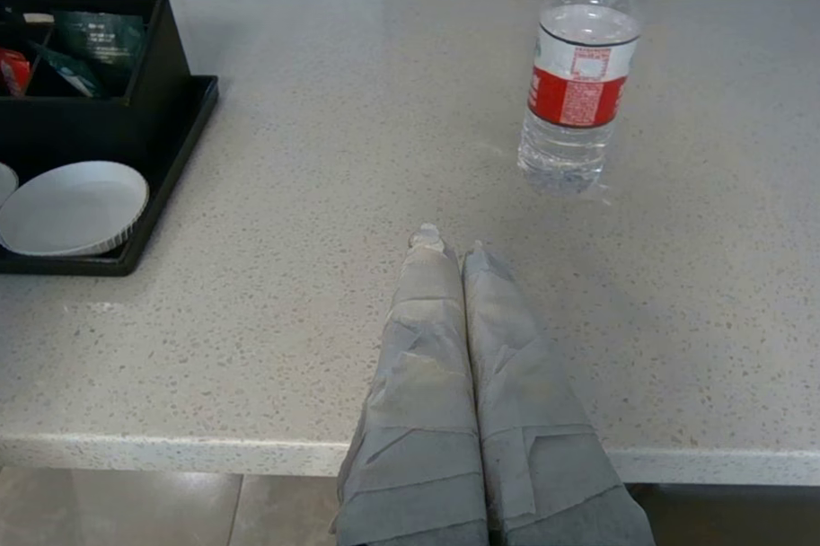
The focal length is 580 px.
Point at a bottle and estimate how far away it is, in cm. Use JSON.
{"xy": [592, 7], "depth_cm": 35.7}
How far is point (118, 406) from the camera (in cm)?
32.6
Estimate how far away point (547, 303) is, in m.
0.375
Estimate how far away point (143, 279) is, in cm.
38.8
